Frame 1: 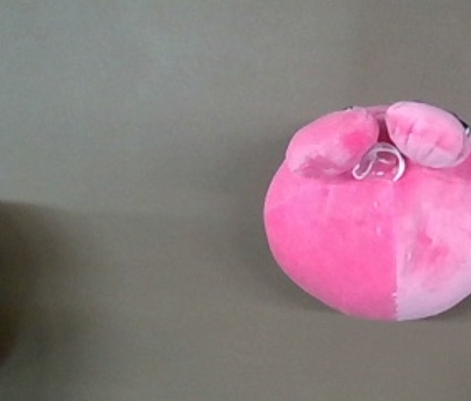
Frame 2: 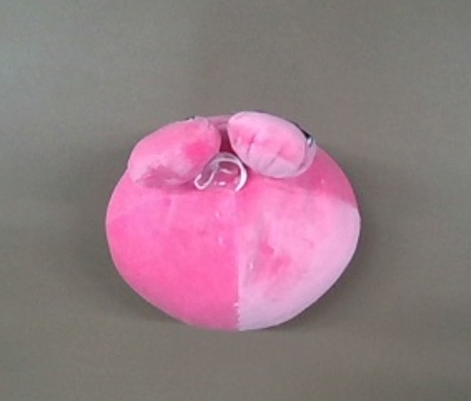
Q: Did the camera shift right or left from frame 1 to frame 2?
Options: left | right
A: right
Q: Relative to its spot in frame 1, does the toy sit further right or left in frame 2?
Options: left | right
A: left
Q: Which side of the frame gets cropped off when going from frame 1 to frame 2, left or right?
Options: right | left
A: left
